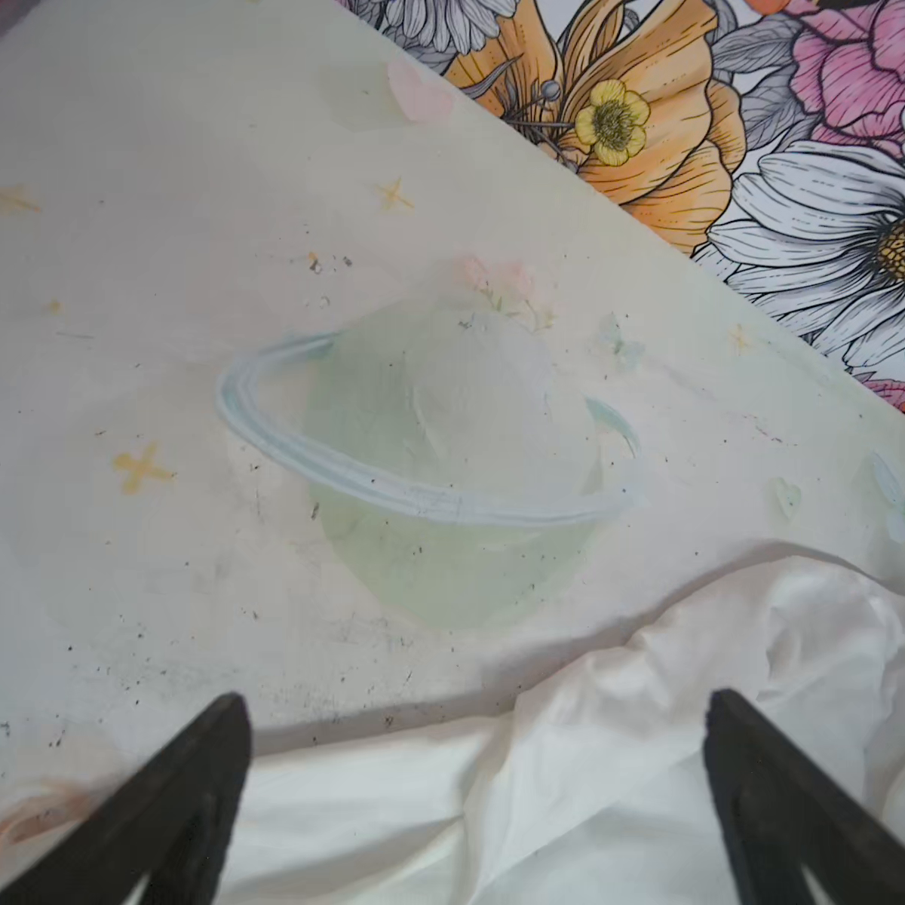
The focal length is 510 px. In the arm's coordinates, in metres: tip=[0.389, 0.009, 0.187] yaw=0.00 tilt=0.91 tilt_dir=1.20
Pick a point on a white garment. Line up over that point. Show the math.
White garment: at (552, 802)
Going straight down, the gripper lands at: (320, 680)
Offset right in the image ≈ 0.125 m
Offset up in the image ≈ -0.060 m
Image right, in the arm's axes = (cos(yaw), sin(yaw)) = (cos(0.00), sin(0.00)) = (1.000, 0.000)
Image up, in the arm's axes = (-sin(yaw), cos(yaw)) = (0.000, 1.000)
Move = offset right * image right + offset up * image up = 0.125 * (1.000, 0.000) + (-0.060) * (0.000, 1.000) = (0.125, -0.060) m
Target = tip + move = (0.389, 0.009) + (0.125, -0.060) = (0.514, -0.051) m
Length of the move = sqrt(0.125^2 + (-0.060)^2) = 0.139 m
Already lined up (within 0.02 m)? 0.139 >= 0.02, so no
